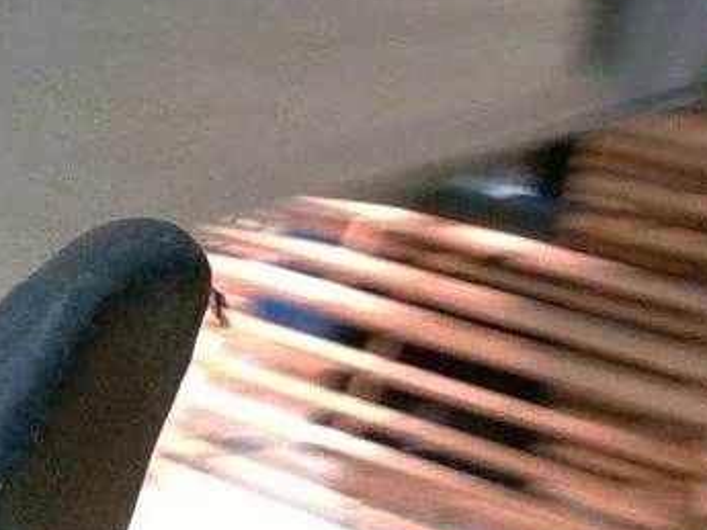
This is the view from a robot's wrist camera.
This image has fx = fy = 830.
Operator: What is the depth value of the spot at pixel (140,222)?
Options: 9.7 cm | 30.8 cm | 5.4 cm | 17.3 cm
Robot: 9.7 cm
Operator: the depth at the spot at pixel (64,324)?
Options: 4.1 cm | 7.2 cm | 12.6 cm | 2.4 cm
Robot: 7.2 cm
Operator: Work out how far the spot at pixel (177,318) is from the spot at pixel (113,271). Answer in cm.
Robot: 1.5 cm.
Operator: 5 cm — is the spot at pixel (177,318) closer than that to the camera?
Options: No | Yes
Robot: No
